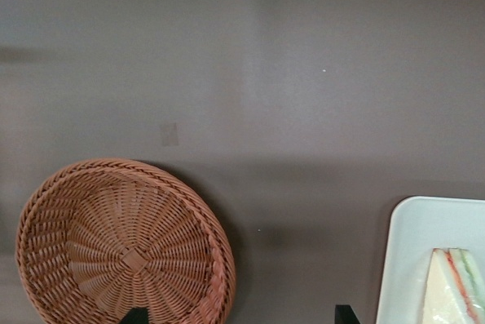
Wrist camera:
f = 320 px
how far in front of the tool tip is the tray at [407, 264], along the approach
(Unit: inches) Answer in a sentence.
The fingertips would draw even with the tray at [407, 264] after a forward move of 9.9 inches.
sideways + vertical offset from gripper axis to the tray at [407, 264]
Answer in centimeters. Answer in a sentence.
To center the tray at [407, 264] on the tool axis, the gripper moves 20.9 centimeters to the right and 8.4 centimeters down.
